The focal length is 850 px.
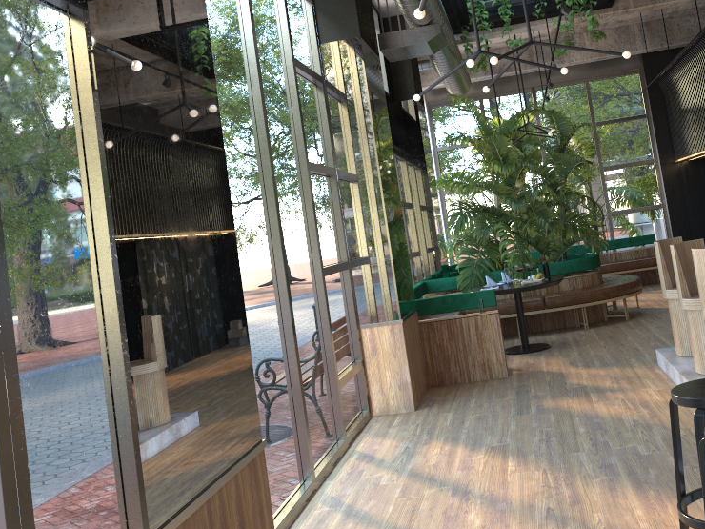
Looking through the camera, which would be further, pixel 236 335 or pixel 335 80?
pixel 335 80

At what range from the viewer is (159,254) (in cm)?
277

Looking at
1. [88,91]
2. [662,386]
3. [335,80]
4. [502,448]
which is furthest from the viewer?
[335,80]

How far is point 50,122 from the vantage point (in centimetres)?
251

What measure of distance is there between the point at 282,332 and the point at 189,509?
2727 mm

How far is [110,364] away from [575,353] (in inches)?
281

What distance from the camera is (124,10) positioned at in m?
2.70

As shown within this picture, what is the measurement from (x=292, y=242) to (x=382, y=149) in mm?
2029

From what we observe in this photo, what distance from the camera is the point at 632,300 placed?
12618 millimetres

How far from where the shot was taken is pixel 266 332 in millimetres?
5145

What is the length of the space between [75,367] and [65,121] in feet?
2.32

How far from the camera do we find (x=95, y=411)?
2523 mm

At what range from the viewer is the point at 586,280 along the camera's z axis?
10934mm

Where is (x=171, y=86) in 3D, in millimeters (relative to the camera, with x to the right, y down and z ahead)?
(-645, -636, 3017)

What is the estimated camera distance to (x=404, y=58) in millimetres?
8773

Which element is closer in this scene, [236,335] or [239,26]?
[236,335]

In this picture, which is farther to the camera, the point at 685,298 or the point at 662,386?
the point at 662,386

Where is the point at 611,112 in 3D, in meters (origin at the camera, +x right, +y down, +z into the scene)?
(4.65, -2.71, 14.76)

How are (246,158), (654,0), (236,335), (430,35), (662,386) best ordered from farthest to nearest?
(654,0), (430,35), (662,386), (246,158), (236,335)

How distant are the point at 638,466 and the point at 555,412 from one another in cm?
161

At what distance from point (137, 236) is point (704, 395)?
2.26 m

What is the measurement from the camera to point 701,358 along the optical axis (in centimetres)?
623

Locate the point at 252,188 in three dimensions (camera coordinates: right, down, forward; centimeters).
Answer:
(-61, -47, 522)
